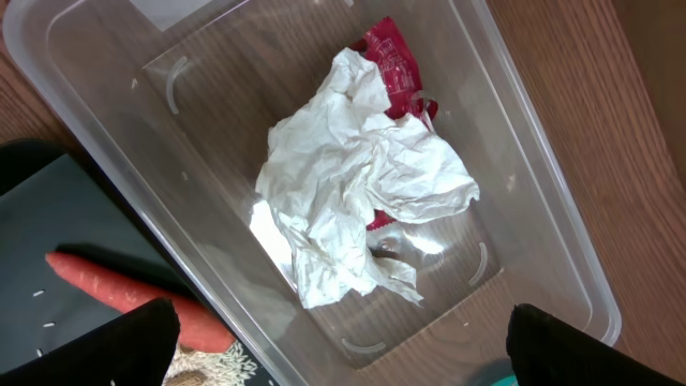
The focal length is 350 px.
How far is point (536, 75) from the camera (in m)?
0.285
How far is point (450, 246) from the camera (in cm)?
29.4
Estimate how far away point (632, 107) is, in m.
0.308
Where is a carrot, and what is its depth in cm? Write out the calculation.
Location: (122, 293)
Endpoints: (54, 252), (230, 345)
Apparent size = √((230 − 54)² + (345 − 252)²) = 199 px
Real size ≈ 13.1 cm
Depth = focal length × real size / apparent size = 350 × 13.1 / 199 = 23.0 cm
